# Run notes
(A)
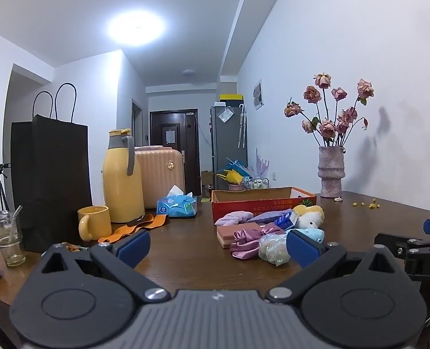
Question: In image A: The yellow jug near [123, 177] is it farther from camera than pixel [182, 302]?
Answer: yes

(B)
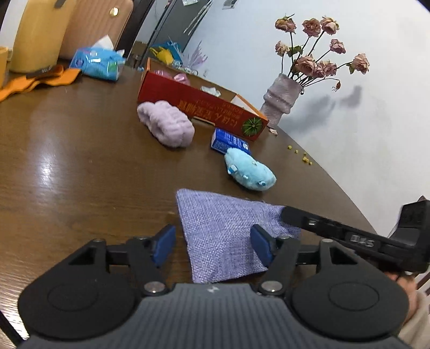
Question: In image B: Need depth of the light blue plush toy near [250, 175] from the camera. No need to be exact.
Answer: 0.29 m

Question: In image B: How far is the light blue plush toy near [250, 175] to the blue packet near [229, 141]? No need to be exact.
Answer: 0.10 m

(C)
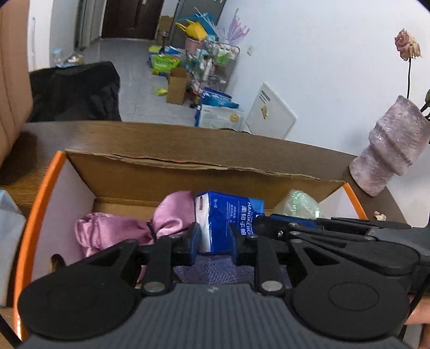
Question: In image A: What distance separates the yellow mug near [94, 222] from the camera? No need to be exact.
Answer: 0.49 m

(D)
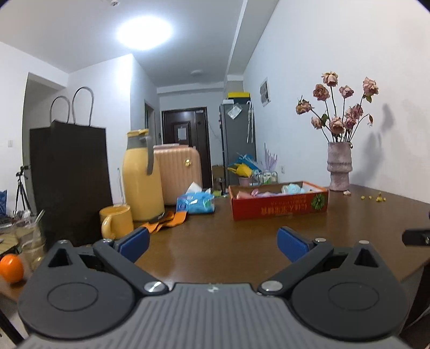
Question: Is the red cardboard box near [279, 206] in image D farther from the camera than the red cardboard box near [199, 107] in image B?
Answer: yes

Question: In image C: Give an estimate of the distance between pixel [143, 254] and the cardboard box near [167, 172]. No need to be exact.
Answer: 0.10 m

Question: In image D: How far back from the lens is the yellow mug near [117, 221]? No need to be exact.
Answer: 0.49 m

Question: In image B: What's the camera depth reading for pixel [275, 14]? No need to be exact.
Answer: 1.13 m

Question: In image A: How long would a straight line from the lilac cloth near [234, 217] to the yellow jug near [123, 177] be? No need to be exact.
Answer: 0.38 m

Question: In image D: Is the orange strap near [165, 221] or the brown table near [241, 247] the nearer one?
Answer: the brown table

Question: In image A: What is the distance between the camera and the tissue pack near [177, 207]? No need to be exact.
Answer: 0.72 m

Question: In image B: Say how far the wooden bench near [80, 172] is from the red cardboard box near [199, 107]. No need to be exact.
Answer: 0.32 m

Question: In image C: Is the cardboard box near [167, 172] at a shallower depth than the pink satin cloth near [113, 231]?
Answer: no

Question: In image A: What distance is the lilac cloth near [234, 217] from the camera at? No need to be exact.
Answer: 0.56 m

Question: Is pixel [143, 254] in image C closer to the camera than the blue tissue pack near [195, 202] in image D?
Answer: yes

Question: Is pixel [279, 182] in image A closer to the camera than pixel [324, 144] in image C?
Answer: no

